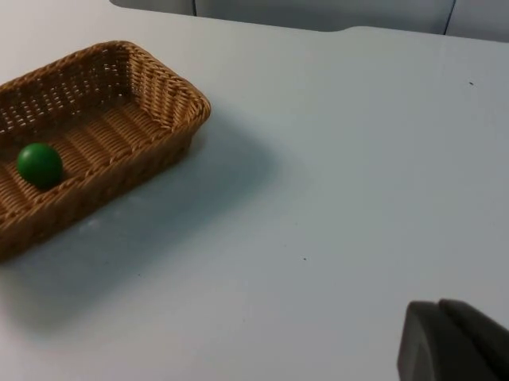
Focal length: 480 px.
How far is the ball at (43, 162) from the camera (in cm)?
46.9
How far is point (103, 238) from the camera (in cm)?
46.9
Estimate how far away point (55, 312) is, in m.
0.417
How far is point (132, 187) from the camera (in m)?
0.507
